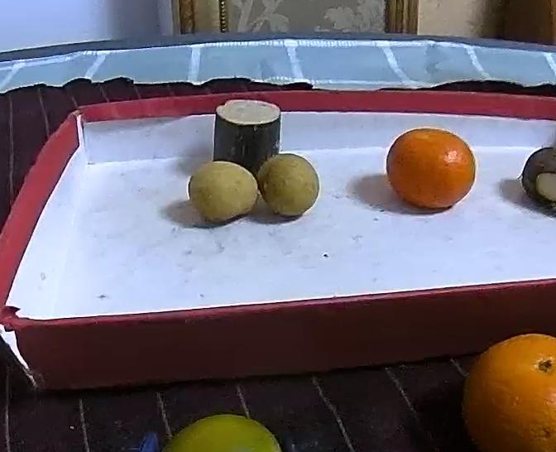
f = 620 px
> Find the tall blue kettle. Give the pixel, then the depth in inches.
No tall blue kettle in view, so I can't say.
